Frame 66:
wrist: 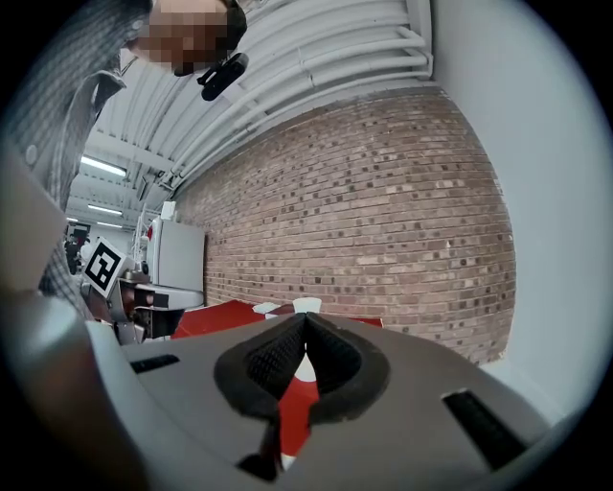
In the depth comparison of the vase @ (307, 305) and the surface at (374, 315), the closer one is the vase @ (307, 305).
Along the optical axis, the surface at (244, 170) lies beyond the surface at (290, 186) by 29.5 centimeters.
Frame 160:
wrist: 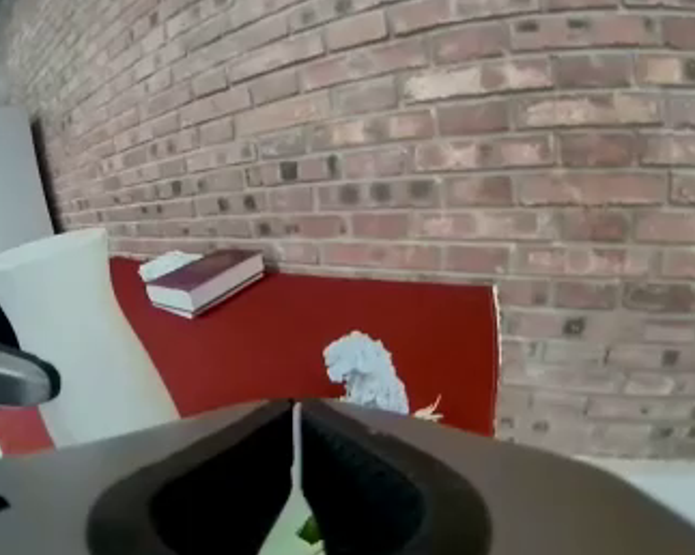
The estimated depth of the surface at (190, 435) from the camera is 7.4 centimeters.
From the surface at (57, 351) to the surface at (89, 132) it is 118.8 centimeters.
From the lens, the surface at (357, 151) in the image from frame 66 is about 88.5 centimeters away.
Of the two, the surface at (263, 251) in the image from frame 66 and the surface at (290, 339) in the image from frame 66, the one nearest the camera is the surface at (290, 339) in the image from frame 66.
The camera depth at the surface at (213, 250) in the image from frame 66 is 147.3 centimeters.
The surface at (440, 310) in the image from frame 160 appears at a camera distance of 51.8 centimeters.
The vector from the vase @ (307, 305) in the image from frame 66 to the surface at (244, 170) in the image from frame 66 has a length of 153.9 centimeters.
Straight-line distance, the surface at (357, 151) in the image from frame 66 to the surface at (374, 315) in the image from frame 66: 108.2 centimeters.
